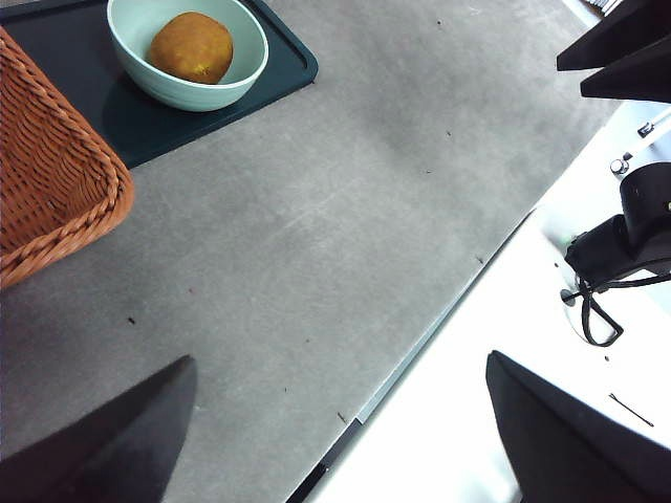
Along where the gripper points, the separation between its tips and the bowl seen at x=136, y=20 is 32.2cm.
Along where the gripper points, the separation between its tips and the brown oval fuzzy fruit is 30.2cm.
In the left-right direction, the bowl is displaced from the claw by 16.8cm left.
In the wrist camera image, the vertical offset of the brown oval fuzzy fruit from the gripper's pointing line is 9.0cm up.
